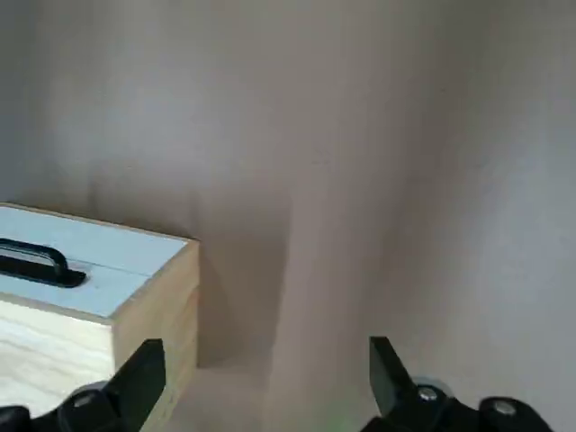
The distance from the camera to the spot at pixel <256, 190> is 48 cm.
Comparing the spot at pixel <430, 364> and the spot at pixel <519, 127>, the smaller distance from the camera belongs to the spot at pixel <519, 127>.
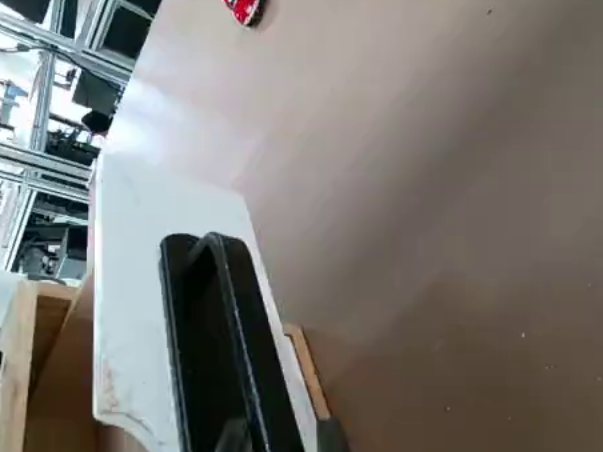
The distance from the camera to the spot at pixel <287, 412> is 15 cm.
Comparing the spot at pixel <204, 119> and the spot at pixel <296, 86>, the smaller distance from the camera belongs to the spot at pixel <296, 86>.
